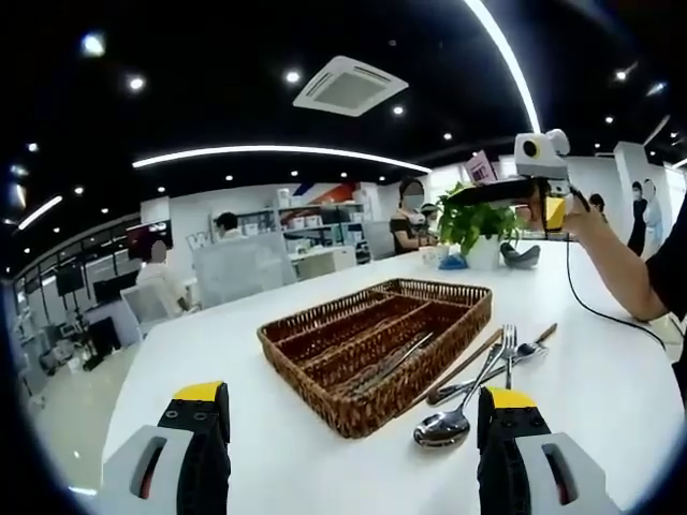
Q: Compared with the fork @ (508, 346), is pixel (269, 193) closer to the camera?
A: No.
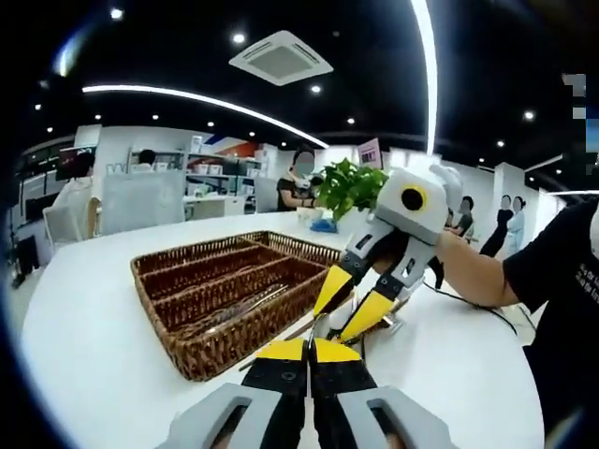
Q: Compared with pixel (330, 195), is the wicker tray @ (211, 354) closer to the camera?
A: Yes.
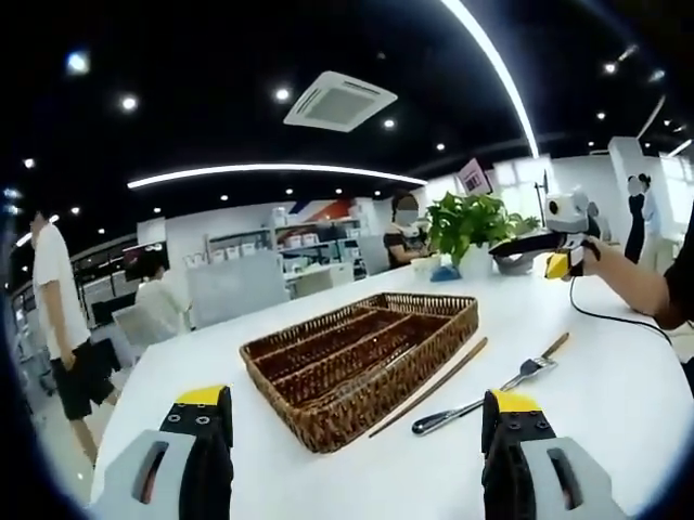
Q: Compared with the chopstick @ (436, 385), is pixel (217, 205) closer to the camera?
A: No.
